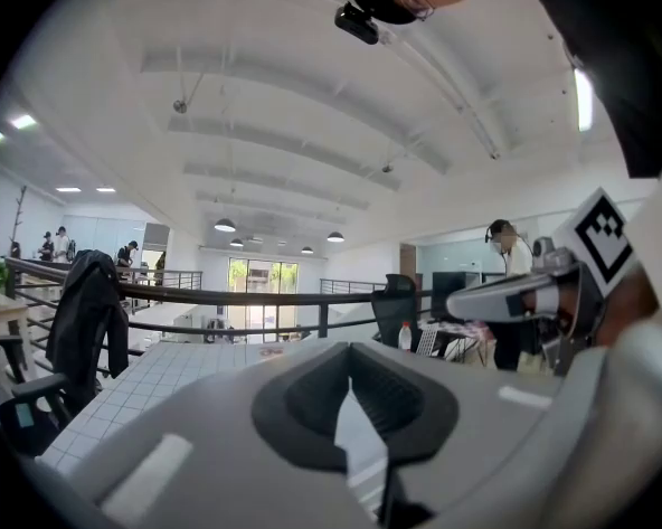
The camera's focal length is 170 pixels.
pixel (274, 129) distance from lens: 96.9 inches
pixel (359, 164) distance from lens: 133.4 inches
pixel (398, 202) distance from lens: 157.7 inches
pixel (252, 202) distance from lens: 179.6 inches
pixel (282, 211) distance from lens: 193.5 inches
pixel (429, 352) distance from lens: 41.4 inches
